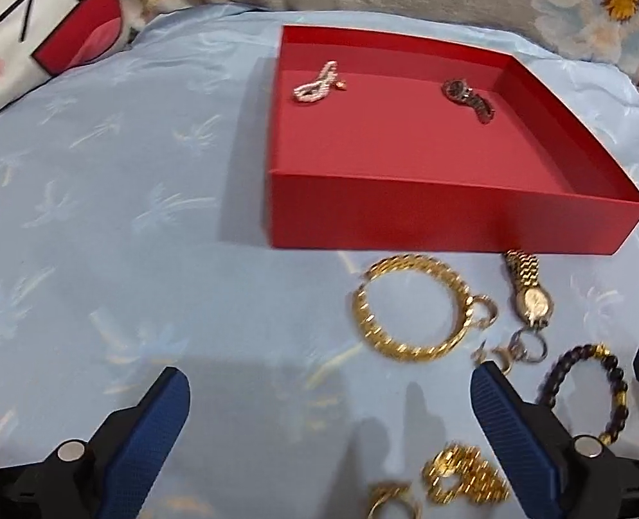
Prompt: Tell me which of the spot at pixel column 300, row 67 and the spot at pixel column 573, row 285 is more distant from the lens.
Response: the spot at pixel column 300, row 67

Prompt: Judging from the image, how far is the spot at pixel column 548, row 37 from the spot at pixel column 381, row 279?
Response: about 49.2 centimeters

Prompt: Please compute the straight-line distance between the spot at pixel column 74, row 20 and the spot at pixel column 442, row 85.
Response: about 43.3 centimeters

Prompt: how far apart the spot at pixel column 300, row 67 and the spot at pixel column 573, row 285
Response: about 30.6 centimeters

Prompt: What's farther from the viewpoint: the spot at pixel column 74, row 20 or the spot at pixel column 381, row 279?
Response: the spot at pixel column 74, row 20

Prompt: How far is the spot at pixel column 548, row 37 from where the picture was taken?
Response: about 42.6 centimeters

